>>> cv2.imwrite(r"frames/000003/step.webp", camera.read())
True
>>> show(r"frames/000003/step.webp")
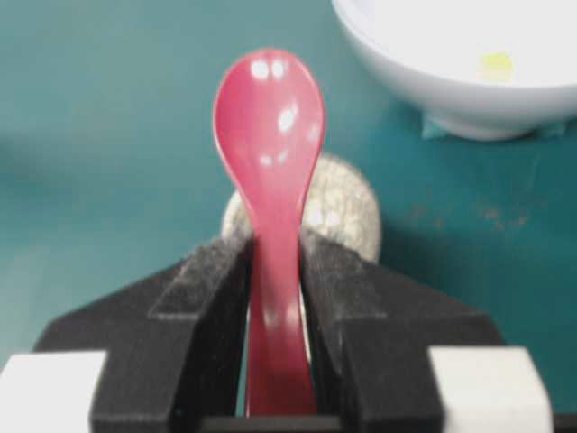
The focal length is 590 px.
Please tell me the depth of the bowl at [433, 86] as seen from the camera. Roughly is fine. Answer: 22 cm
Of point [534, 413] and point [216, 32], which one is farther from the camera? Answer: point [216, 32]
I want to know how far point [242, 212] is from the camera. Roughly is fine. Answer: 23 cm
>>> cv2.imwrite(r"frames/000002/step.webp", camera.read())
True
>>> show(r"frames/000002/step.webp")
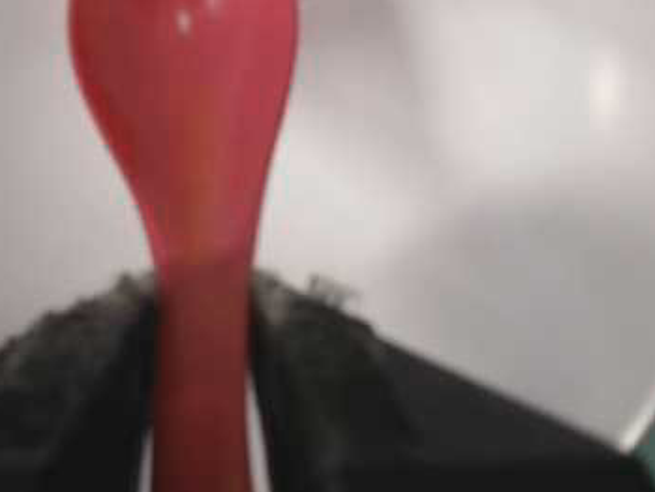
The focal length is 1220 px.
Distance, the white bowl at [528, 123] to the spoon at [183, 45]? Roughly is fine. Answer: 6 cm
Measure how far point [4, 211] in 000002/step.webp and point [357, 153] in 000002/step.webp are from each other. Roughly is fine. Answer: 6 cm
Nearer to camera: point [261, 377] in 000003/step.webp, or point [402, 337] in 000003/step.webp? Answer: point [402, 337] in 000003/step.webp
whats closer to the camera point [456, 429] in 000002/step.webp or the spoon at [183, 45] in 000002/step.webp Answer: point [456, 429] in 000002/step.webp
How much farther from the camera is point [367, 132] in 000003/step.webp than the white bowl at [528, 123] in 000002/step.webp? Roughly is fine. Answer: 10 cm
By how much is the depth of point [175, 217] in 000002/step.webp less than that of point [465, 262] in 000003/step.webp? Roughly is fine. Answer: 7 cm
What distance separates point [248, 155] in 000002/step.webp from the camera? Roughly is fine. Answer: 17 cm
